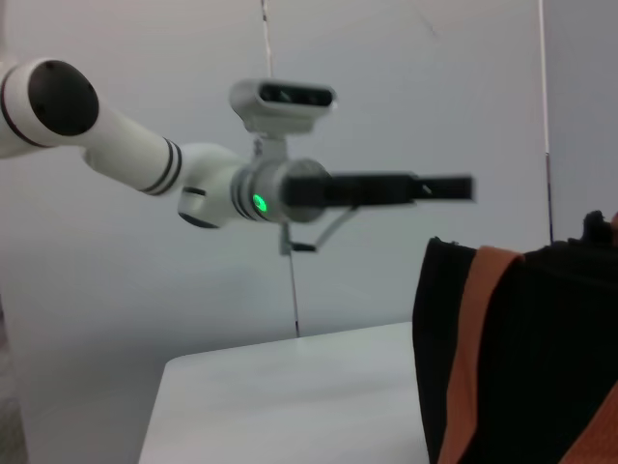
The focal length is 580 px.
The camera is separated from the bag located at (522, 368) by 29.8 centimetres.
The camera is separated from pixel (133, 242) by 80.5 centimetres.
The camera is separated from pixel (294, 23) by 79.7 centimetres.
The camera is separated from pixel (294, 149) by 82.1 centimetres.
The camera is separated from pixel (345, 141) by 83.1 centimetres.
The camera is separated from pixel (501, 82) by 85.4 centimetres.
